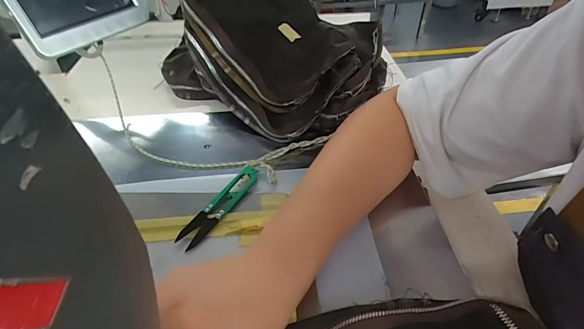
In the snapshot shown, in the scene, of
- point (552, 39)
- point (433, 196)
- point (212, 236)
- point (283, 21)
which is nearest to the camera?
point (552, 39)

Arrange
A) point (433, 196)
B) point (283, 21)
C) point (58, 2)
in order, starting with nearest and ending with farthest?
point (433, 196)
point (58, 2)
point (283, 21)

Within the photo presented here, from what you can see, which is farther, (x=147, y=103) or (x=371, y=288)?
(x=147, y=103)

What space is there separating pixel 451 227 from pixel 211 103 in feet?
1.121

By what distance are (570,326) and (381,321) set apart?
113 mm

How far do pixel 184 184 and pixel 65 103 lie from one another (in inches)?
11.40

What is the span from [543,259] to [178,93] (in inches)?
18.44

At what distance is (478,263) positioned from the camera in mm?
322

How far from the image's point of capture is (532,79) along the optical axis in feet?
0.827

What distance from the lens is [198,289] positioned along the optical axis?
0.225 meters

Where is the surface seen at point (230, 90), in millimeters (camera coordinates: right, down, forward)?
(-79, -96, 465)

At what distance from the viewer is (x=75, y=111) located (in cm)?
51.4

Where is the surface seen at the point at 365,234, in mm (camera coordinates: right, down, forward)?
(63, 60, 310)

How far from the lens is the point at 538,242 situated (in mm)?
244

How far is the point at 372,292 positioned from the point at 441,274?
0.150 m

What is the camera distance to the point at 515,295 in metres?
0.294

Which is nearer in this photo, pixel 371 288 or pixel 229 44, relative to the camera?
pixel 371 288

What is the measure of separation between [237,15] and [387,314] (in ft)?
1.400

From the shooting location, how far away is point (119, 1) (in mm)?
464

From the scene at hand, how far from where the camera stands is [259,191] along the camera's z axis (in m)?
0.366

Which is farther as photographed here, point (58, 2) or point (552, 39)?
point (58, 2)

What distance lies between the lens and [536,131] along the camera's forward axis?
0.265m

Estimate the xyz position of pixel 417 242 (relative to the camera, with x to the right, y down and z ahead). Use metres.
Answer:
(0.137, 0.086, 0.396)
